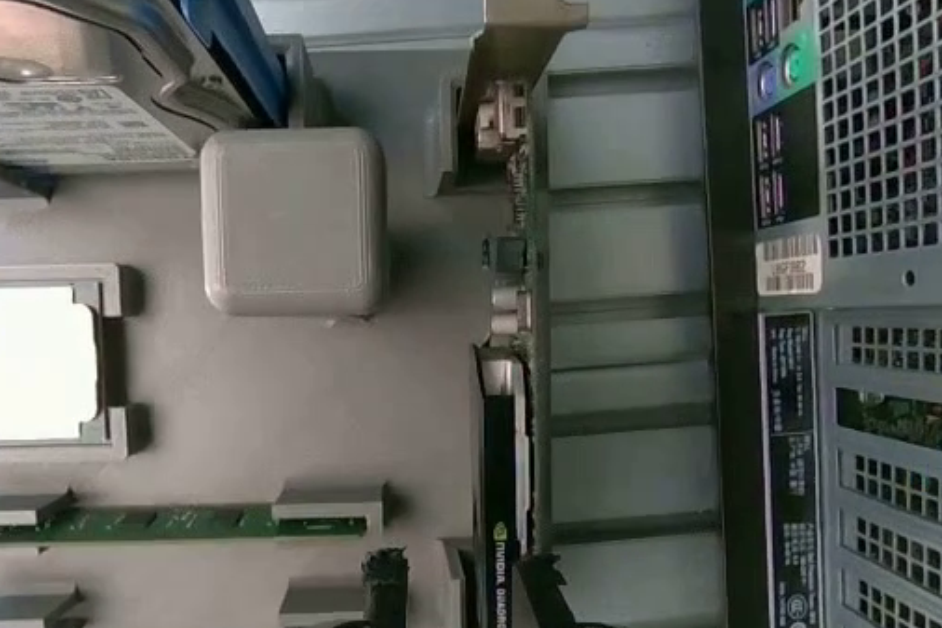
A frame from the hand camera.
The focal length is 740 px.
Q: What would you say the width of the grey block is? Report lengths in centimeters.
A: 2.9 centimeters
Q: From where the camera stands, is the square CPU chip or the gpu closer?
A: the gpu
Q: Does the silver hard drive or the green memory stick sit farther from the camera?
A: the green memory stick
